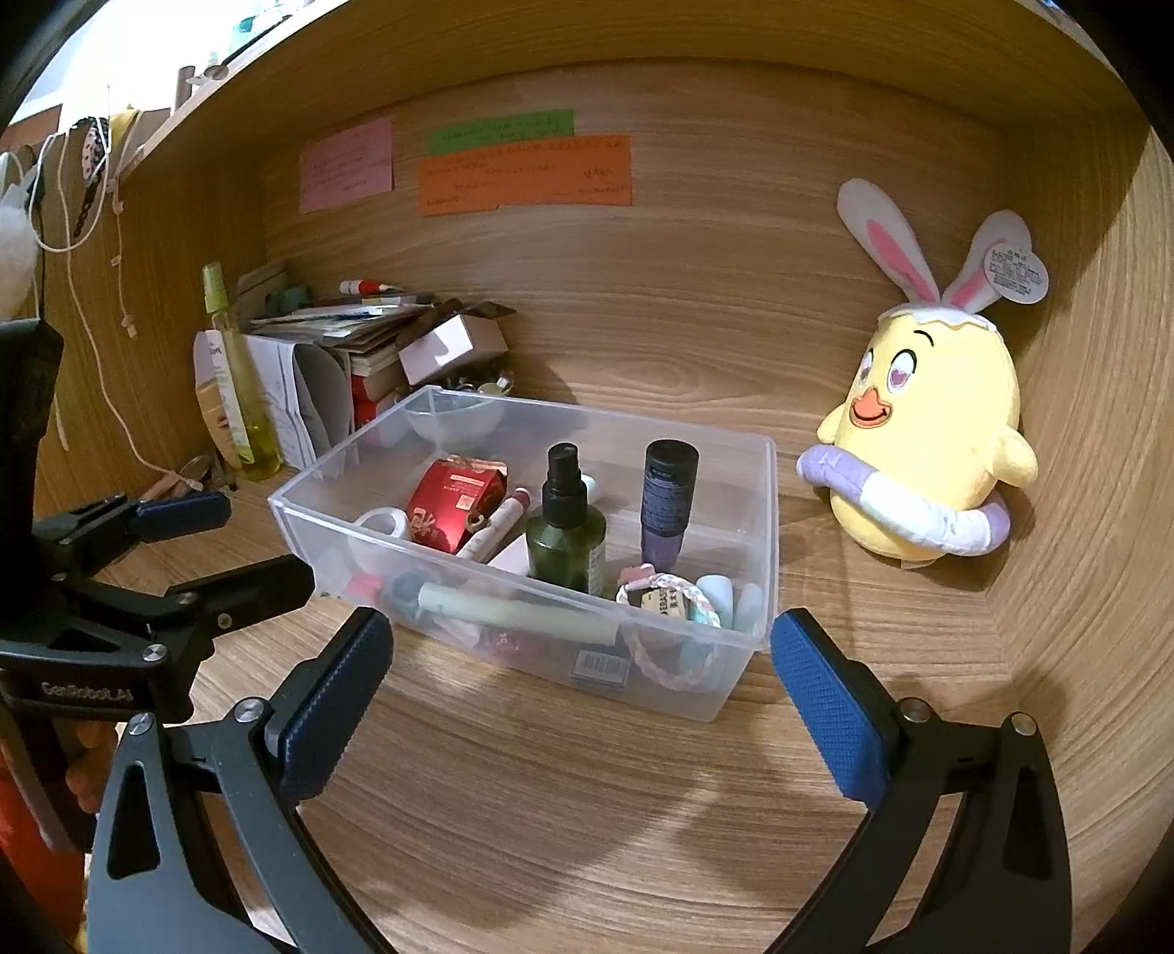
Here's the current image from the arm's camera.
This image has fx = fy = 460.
**Question:** For the shortest reach from an image edge to the yellow chick plush, should the arm enter from the left or right edge? Answer in JSON.
**Answer:** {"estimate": "right"}

**Question:** If someone accidentally deleted half the image and the yellow chick plush survived, which half went, left or right? Answer in JSON.
**Answer:** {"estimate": "left"}

